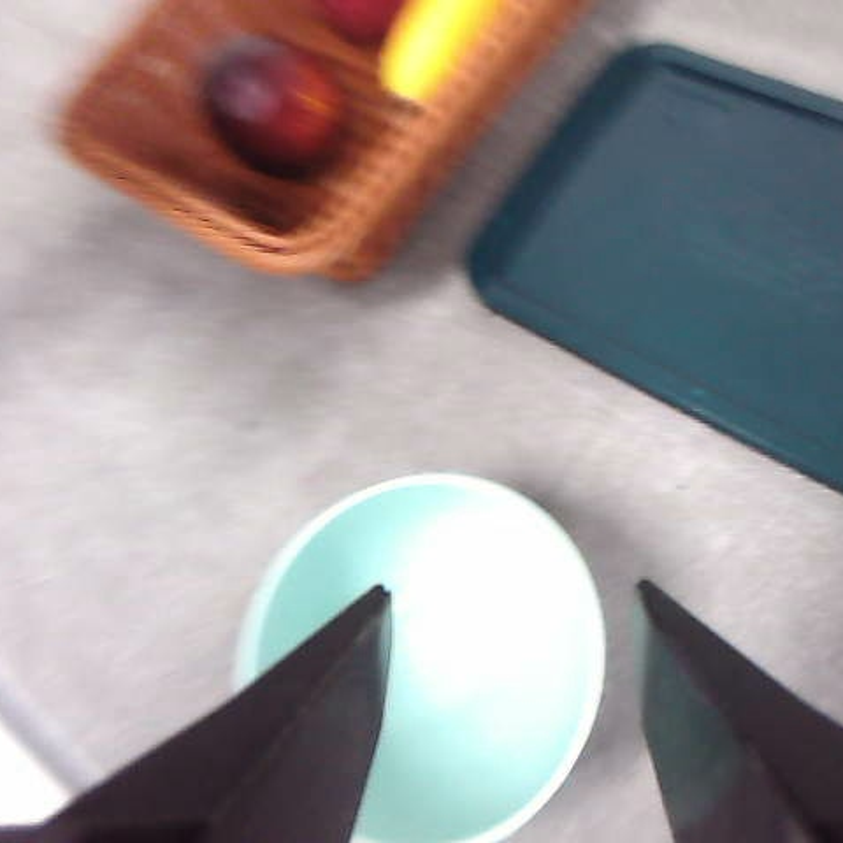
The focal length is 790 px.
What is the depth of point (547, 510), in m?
0.320
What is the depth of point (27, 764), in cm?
32.5
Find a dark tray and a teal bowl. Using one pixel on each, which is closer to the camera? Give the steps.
Dark tray: at (815, 271), depth ≈ 33.0 cm
Teal bowl: at (496, 671), depth ≈ 29.8 cm
Depths: 29.8 < 33.0
Answer: teal bowl
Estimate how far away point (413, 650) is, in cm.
30.8
